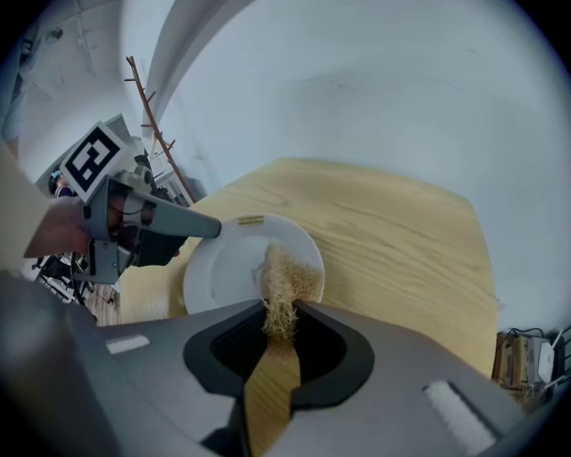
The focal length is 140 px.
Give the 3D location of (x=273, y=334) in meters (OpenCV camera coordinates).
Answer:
(-0.008, 0.077, 0.089)

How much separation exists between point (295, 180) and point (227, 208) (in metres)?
0.172

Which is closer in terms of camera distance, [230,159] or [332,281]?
[332,281]

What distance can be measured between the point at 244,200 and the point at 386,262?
0.287 metres

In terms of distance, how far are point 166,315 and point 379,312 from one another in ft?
0.818

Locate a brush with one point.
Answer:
(273, 386)

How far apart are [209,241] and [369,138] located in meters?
0.400

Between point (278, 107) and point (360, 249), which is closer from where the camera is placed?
point (360, 249)

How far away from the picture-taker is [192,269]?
5.90 inches

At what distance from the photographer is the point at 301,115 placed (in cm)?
35.3

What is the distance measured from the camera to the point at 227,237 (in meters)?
0.164

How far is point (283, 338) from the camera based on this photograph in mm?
89

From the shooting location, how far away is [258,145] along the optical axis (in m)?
0.534

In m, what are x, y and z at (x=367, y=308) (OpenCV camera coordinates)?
(0.078, 0.076, 0.115)

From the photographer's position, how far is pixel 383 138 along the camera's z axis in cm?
26.4

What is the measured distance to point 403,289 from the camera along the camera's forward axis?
116 mm

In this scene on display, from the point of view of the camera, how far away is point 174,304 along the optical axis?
14.6 cm

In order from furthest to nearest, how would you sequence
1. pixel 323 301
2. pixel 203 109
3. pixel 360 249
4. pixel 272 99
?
1. pixel 203 109
2. pixel 272 99
3. pixel 360 249
4. pixel 323 301
